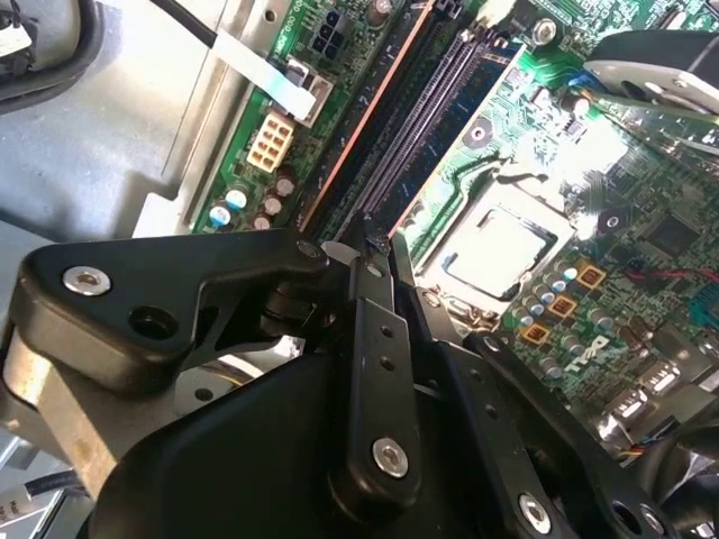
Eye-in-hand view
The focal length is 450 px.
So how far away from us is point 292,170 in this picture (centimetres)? 16.5 centimetres
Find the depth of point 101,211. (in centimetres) 19.5 centimetres
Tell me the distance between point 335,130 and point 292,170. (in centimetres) 2.1 centimetres
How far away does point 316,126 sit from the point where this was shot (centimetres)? 16.1 centimetres
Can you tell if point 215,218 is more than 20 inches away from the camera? nope
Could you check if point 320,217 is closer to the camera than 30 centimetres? yep
